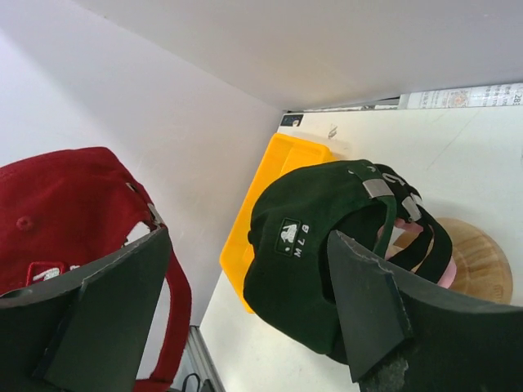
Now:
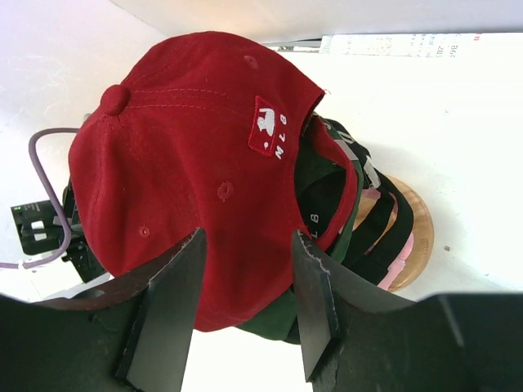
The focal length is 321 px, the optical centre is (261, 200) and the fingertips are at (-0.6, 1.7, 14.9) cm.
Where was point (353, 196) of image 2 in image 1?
[381, 225]
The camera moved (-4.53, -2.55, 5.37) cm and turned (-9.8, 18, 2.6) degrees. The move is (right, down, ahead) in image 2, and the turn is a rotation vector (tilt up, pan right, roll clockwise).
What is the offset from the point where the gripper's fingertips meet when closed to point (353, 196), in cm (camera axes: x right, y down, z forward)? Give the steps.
Match in image 1: (381, 225)
Lens distortion: small
Corrected for the turn = (381, 225) rotated by (9.8, -18, -2.6) degrees = (275, 167)
Disparity in x = 275 - 353 = -78 px
Pixels from centre = 275 - 261 = 14 px
Depth = (focal length * move right - pixels from centre * move ahead) / disparity = (321 * (-4.53) - 14 * 5.37) / (-78) = (-1454.13 - 75.18) / (-78) = -1529.31 / (-78) = 19.6 cm
Right of the camera = (x - centre x) * depth / focal length = (353 - 261) * 19.6 / 321 = 5.6 cm
Down from the camera = (y - centre y) * depth / focal length = (196 - 200) * 19.6 / 321 = -0.2 cm
Offset = (right, down, depth) - fingertips = (5.6, -0.2, 19.6) - (-0.6, 1.7, 14.9) = (6.2, -1.9, 4.7) cm
If I closed now, would that point be between the fingertips? no
